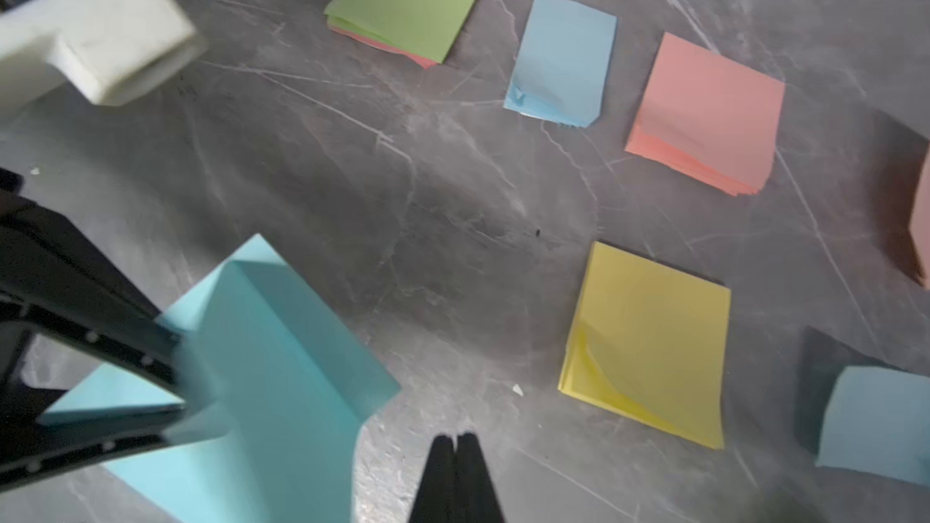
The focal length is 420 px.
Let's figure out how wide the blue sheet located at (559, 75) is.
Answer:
51 millimeters
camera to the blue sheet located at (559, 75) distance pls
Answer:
236 millimeters
